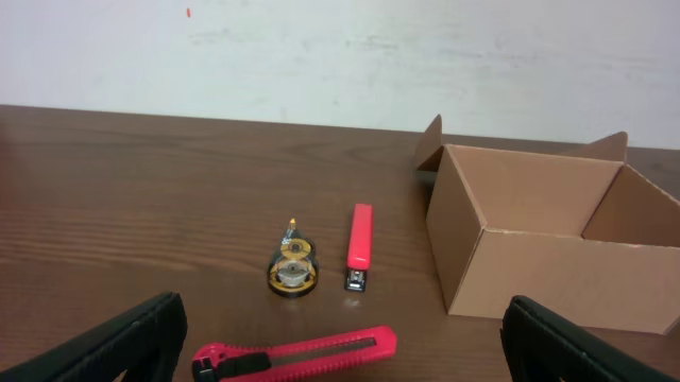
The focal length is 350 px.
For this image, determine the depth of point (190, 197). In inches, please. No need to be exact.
The depth is 16 inches.

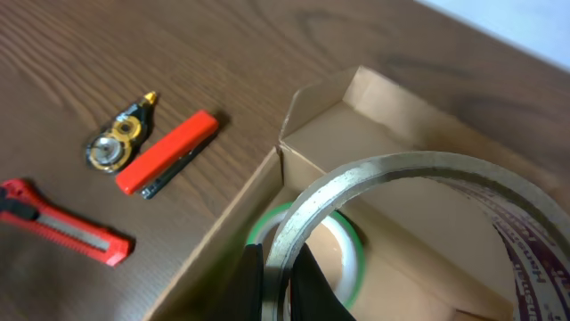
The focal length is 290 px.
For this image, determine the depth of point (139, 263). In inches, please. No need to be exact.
The depth is 10 inches.

